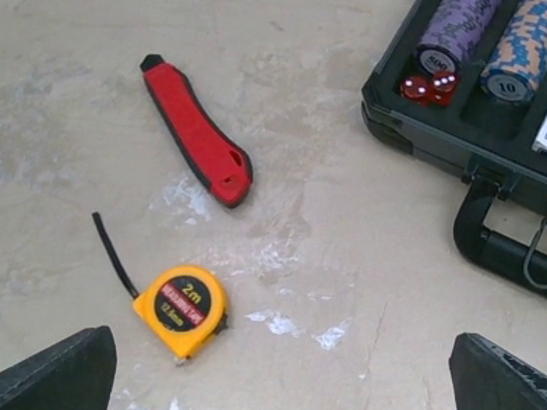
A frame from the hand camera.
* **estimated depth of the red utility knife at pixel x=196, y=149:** 18.2 inches
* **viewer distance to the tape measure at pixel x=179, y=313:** 16.4 inches
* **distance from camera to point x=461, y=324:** 16.1 inches
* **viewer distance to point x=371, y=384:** 15.8 inches
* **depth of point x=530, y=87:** 15.9 inches
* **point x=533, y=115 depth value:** 15.9 inches
